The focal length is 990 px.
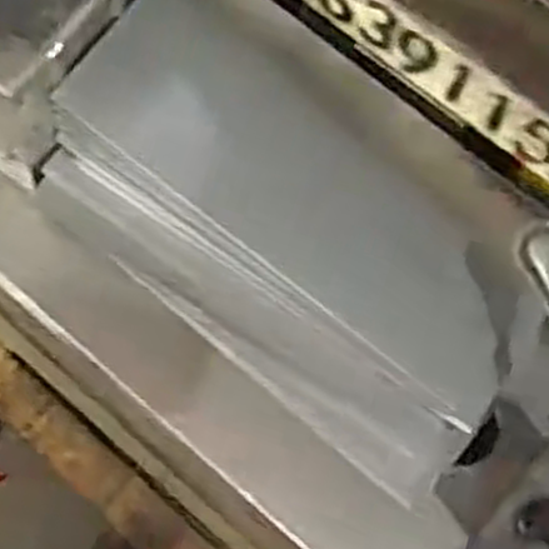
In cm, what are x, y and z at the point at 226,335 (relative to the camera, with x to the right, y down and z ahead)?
(-2.7, 3.5, 56.0)

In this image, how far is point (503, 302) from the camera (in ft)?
1.72

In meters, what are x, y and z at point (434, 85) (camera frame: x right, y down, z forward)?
(0.084, -0.100, 0.531)

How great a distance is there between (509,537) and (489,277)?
140mm

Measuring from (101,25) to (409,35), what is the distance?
0.16 metres

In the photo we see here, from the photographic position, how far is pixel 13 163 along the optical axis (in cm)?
58.8

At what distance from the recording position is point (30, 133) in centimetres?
53.4

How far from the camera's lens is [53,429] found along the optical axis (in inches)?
50.47

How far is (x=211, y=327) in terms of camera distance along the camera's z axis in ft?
1.83

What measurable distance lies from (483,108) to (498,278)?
87 mm

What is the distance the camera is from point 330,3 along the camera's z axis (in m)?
0.53

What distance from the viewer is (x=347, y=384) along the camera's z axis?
552 millimetres

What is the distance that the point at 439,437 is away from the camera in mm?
538

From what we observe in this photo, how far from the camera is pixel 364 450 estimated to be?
55.2 centimetres

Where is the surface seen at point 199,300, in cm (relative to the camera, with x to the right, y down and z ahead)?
(-4.2, 1.5, 55.2)
